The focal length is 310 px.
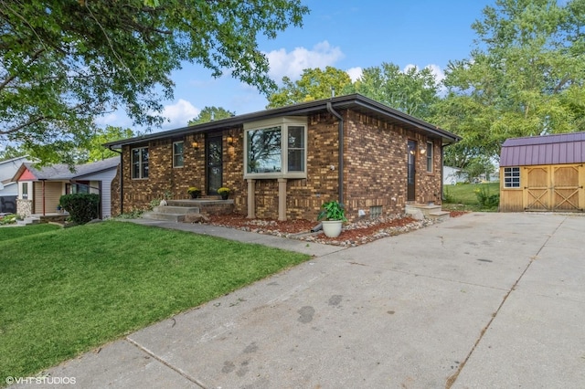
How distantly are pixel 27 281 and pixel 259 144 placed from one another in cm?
609

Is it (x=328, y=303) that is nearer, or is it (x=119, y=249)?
(x=328, y=303)

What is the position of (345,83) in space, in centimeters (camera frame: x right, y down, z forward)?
(491, -1020, 2859)

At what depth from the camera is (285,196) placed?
341 inches

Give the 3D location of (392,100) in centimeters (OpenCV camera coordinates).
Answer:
(1050, -983, 3266)

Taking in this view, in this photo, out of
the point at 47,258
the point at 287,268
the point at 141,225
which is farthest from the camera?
the point at 141,225

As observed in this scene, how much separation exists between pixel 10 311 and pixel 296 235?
453cm

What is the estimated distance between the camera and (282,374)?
2.13 m

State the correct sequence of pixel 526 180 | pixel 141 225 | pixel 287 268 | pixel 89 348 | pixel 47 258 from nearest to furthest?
pixel 89 348
pixel 287 268
pixel 47 258
pixel 141 225
pixel 526 180

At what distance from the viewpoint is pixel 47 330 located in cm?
286

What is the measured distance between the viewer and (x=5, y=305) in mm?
3473

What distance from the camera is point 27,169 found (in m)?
21.1

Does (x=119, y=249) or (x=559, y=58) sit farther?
(x=559, y=58)

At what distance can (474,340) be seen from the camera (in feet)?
8.05

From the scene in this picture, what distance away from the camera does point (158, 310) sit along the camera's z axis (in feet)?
10.5

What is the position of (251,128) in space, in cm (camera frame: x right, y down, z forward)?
(-119, -194, 912)

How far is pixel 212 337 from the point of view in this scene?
269 cm

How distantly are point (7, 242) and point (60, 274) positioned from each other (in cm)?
436

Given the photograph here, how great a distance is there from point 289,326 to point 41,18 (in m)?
4.59

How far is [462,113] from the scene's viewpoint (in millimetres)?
19219

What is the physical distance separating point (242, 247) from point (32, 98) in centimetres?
389

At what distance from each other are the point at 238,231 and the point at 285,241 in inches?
63.8

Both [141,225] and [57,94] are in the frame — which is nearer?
[57,94]
